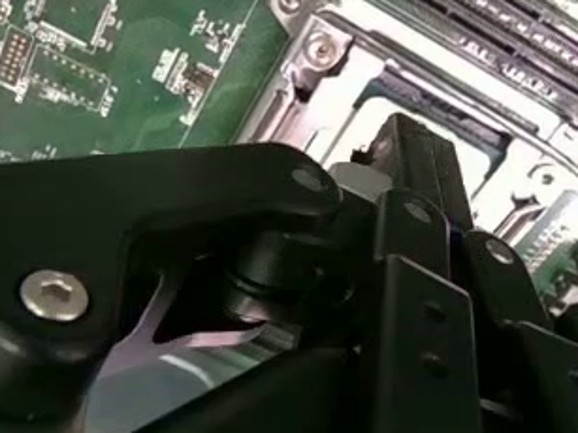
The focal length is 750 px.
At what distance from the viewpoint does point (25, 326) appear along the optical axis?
0.236ft

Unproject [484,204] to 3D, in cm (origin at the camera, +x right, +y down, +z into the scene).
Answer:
(5.4, -0.3, 20.3)

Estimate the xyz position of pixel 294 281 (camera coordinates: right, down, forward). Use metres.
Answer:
(0.001, 0.010, 0.113)

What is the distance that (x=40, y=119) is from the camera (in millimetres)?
211

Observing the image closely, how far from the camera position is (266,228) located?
108 mm

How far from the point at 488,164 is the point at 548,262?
4.4 centimetres

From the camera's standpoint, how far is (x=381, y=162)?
5.90 inches

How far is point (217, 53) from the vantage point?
19.4 centimetres

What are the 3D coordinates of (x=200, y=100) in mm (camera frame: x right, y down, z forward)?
(-23, -31, 202)

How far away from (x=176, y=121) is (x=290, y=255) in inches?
4.17

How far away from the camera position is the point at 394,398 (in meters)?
0.076

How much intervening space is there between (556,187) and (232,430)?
15.1 cm

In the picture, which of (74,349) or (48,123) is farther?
(48,123)

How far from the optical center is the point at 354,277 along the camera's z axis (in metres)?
0.110

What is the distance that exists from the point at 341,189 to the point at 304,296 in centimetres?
2.2

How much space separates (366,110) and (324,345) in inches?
3.89

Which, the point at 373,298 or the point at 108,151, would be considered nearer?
the point at 373,298

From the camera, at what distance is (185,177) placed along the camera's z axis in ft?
0.339

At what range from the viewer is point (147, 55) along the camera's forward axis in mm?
196

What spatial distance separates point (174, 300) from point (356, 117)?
96 millimetres

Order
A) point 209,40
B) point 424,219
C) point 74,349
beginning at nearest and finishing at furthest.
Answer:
1. point 74,349
2. point 424,219
3. point 209,40

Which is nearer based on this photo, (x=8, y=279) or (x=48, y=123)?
(x=8, y=279)

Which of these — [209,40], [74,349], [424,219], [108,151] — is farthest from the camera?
[108,151]
